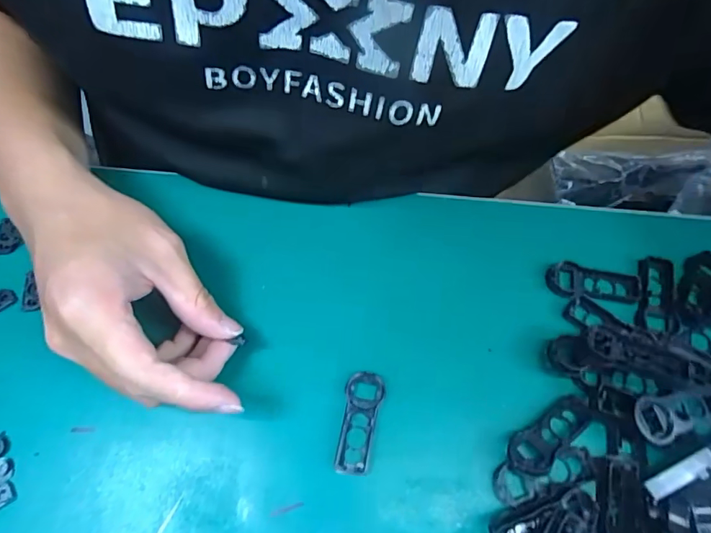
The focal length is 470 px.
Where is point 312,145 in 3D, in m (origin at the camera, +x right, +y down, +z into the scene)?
(-0.025, -0.071, 0.273)

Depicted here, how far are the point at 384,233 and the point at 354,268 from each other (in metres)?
0.033

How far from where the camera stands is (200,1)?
0.204 meters

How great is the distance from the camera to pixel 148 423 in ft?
0.859

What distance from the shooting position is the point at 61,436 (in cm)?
26.0

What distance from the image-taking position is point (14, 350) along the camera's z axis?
0.920 ft

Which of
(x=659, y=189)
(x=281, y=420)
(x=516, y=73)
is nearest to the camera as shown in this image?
(x=516, y=73)

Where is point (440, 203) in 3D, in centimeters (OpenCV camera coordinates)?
(6.0, -4.5, 32.9)

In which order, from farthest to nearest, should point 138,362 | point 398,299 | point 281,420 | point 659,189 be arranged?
point 659,189, point 398,299, point 281,420, point 138,362

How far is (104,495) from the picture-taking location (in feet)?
0.813

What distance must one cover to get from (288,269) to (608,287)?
0.207 metres

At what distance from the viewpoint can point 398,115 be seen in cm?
25.0

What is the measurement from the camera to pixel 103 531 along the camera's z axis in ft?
0.790

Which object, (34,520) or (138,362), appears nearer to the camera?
(138,362)

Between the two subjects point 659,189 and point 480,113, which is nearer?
point 480,113

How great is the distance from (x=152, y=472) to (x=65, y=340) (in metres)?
0.090

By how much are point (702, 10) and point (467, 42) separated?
12.4 cm

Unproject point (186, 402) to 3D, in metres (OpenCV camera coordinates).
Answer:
(-0.075, 0.061, 0.207)

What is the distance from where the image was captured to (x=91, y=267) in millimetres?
213

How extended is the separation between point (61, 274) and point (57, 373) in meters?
0.096

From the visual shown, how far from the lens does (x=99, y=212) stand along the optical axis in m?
0.234

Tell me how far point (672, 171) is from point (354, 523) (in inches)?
32.02

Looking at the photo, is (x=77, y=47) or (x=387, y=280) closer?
(x=77, y=47)
